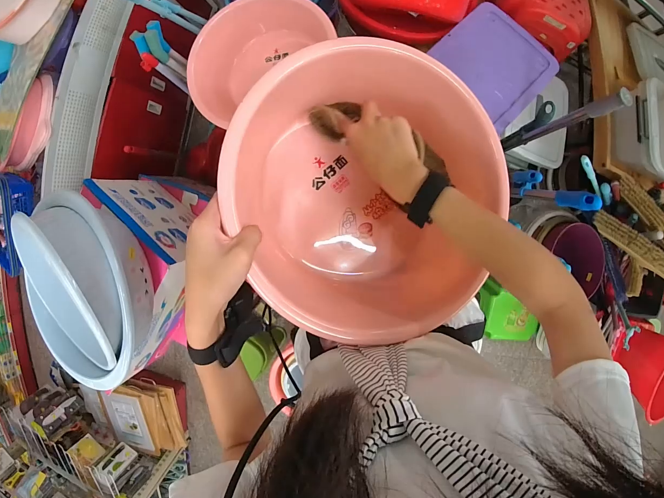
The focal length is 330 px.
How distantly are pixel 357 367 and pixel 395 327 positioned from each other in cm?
8.2

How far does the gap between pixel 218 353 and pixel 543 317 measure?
12.71 inches

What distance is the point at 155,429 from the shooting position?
4.103 ft

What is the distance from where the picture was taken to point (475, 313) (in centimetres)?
43.6

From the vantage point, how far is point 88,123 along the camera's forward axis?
27.73 inches

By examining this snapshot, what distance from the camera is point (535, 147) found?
858 mm

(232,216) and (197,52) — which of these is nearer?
(232,216)

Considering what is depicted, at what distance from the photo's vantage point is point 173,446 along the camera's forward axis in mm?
1310

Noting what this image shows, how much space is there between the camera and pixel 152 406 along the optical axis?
1.245 m

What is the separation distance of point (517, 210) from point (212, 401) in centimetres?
95.9

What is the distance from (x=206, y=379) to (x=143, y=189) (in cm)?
65.5

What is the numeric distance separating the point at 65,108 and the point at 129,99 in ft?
0.930

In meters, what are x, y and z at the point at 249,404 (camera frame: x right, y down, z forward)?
(-0.096, 0.185, 0.354)

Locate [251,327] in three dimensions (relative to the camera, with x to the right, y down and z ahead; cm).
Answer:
(-8.0, 7.9, 31.8)

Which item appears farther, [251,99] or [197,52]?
[197,52]

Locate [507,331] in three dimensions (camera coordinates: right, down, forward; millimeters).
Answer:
(732, 327, 1196)

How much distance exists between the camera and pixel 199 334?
0.279m

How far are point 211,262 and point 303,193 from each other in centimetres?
20.3

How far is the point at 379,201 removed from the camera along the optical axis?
18.81 inches

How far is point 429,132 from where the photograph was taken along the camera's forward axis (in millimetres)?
408
